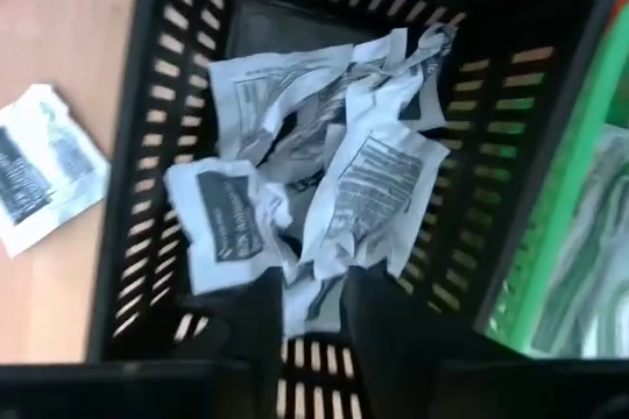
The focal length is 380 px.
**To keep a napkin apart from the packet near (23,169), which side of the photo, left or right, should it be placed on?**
right

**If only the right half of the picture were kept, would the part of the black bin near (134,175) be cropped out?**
yes

